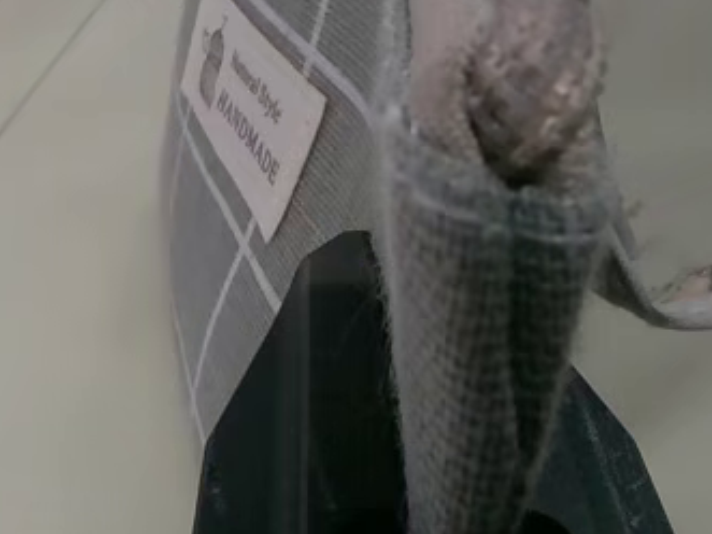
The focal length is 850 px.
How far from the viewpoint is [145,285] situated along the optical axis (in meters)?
0.22

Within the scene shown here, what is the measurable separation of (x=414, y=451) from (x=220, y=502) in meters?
0.01

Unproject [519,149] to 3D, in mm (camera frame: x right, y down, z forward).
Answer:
(11, -8, 57)

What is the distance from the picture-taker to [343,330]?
7.0 cm

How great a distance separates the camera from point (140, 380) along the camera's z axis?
0.20 meters

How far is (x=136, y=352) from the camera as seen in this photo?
204 millimetres

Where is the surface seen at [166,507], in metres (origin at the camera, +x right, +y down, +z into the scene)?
(-0.036, 0.046, 0.166)

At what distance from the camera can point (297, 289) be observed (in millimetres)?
77

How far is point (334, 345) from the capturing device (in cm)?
6.9

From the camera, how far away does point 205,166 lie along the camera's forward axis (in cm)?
15.7

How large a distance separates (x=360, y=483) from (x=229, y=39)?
0.10m

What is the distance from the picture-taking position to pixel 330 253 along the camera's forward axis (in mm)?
82

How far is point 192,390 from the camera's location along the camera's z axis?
17.4 centimetres

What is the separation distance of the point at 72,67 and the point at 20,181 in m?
0.08

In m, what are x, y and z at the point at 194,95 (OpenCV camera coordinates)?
(-0.032, -0.034, 0.165)
